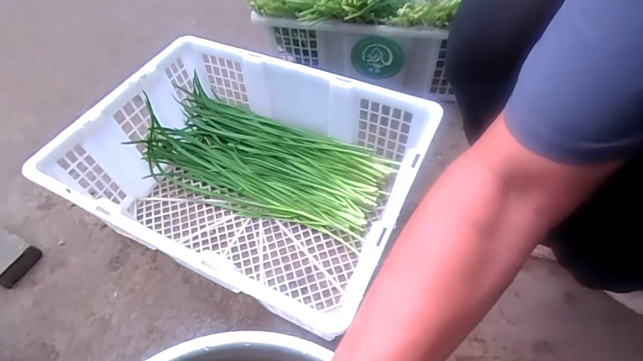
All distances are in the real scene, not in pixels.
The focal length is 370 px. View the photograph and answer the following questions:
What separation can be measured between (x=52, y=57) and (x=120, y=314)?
2.126 ft

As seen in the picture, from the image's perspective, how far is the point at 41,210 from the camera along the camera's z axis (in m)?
0.64

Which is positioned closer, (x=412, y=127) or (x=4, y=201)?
(x=412, y=127)

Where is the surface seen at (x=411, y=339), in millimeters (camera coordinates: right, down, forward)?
(52, 91, 211)

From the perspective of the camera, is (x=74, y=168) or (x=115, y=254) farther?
(x=115, y=254)

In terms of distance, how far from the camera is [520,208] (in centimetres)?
22.4

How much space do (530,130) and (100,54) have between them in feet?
3.32

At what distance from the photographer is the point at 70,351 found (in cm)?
49.5

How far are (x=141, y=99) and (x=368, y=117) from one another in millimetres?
362

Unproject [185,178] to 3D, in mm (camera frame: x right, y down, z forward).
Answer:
(-239, -3, 650)

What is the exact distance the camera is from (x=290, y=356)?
1.287 ft

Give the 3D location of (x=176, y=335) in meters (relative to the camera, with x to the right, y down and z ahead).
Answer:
(-0.197, 0.211, 0.502)

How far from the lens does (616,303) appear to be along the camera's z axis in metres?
0.49

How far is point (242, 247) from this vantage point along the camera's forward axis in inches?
22.79

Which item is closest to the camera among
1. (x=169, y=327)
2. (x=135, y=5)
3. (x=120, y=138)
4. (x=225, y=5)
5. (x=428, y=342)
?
(x=428, y=342)

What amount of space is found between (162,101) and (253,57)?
0.18 metres

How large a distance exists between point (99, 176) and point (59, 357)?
9.92 inches

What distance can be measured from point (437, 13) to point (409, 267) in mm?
499

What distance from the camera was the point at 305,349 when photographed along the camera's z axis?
1.265 feet

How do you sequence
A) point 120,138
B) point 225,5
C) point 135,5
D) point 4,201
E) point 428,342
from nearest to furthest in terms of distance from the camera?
1. point 428,342
2. point 120,138
3. point 4,201
4. point 135,5
5. point 225,5

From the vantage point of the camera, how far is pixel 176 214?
2.025 ft

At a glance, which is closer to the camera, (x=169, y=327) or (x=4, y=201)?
(x=169, y=327)

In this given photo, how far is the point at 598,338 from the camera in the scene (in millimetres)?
473
